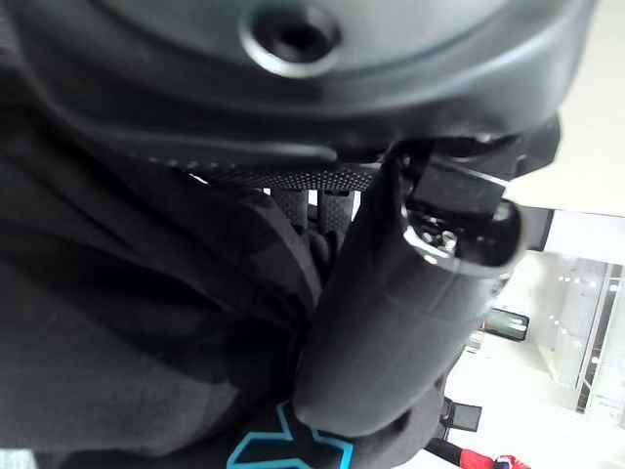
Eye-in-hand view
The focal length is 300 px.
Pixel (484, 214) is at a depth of 2.7 in.
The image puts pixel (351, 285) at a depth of 2.9 in.
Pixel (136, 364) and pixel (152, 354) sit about 0.2 in from each other.
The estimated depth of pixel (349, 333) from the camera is 3.0 in.
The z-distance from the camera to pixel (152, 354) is 3.1 in.
